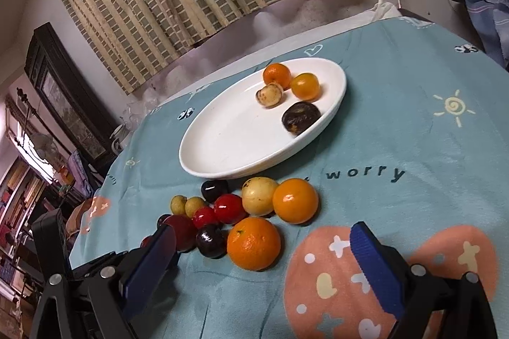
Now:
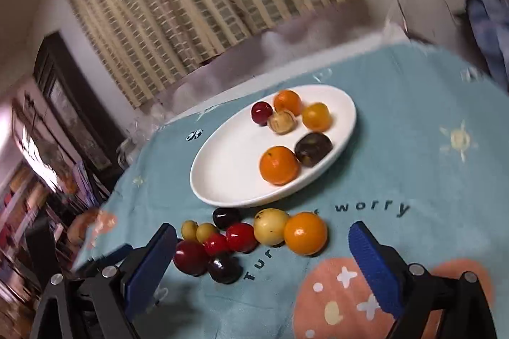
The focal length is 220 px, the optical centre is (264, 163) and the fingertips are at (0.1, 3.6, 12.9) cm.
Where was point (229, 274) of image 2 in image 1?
[217, 248]
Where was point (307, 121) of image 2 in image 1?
[296, 92]
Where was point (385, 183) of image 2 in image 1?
[378, 149]
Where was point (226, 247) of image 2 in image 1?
[215, 220]
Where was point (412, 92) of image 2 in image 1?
[405, 62]
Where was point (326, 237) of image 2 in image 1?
[317, 204]
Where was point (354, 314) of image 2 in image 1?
[348, 286]
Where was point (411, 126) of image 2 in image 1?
[404, 94]
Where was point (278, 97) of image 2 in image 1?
[267, 70]
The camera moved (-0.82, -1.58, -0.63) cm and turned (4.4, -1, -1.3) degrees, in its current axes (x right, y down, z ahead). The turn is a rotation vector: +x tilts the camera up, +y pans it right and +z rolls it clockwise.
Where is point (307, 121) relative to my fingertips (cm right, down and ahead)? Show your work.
In image 1: (296, 92)
Lens distortion: too large to triangulate
Depth by eye ~ 28.5 cm
Right of the camera = (x - centre x) * depth / focal length = (307 - 264) * 28.5 / 220 = 5.6 cm
Down from the camera = (y - centre y) * depth / focal length = (121 - 163) * 28.5 / 220 = -5.4 cm
From the fingertips = (right, down, depth) - fingertips = (5.6, -5.4, 28.5) - (0.1, 3.6, 12.9) = (5.5, -9.0, 15.6) cm
Between the fingers? no
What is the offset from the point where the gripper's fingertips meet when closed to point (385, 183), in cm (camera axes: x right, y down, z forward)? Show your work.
In image 1: (378, 149)
Lens distortion: too large to triangulate
Depth by eye ~ 18.6 cm
Right of the camera ~ 11.4 cm
Down from the camera ~ 1.9 cm
From the fingertips = (right, down, depth) - fingertips = (11.4, 1.9, 18.6) - (0.1, 3.6, 12.9) = (11.3, -1.7, 5.7) cm
Between the fingers? no
